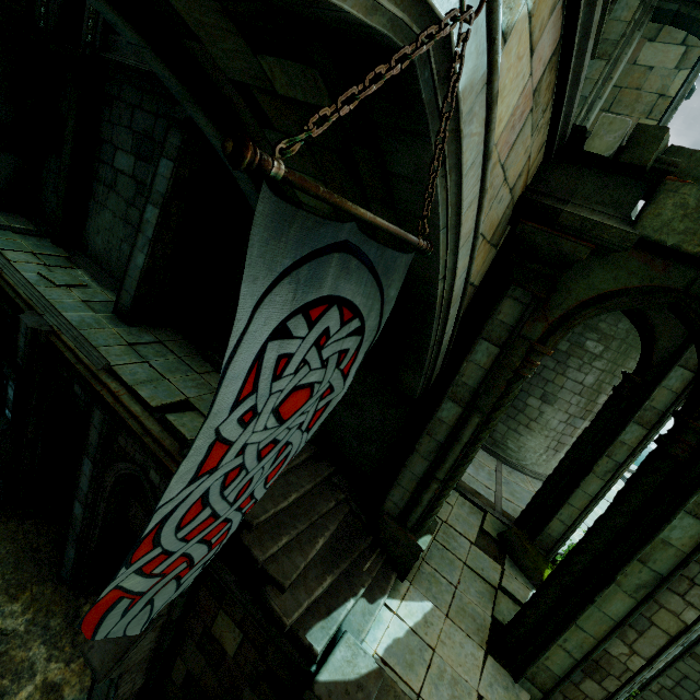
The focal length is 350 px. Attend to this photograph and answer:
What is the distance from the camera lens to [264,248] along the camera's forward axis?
1.65 meters

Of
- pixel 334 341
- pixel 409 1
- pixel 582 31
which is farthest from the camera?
pixel 582 31

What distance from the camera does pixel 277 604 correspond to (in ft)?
16.8

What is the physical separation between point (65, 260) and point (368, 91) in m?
13.3

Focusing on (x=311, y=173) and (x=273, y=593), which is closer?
(x=311, y=173)

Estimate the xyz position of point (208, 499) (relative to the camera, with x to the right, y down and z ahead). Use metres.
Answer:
(-1.04, 1.09, 2.56)

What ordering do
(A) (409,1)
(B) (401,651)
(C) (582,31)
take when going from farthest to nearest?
(B) (401,651)
(C) (582,31)
(A) (409,1)

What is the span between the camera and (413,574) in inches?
280

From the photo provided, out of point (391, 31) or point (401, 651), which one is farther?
point (401, 651)

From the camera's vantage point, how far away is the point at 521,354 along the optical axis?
558 cm

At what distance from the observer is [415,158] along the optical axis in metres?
2.71

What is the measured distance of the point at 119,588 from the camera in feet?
9.28

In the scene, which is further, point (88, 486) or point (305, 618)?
point (88, 486)

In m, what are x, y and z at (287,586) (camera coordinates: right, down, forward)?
(-0.95, 3.56, 5.27)

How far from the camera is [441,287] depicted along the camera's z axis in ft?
14.3

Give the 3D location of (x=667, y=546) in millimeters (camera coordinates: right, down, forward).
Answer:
(4394, 2715, 4840)

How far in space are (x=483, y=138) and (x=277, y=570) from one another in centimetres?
612

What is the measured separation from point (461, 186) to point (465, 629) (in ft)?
24.9

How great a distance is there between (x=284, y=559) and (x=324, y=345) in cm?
475

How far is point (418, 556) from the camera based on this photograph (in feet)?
21.7

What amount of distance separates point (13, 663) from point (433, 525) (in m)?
8.99

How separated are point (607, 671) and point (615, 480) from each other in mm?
4299

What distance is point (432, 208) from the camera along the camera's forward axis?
3178 millimetres
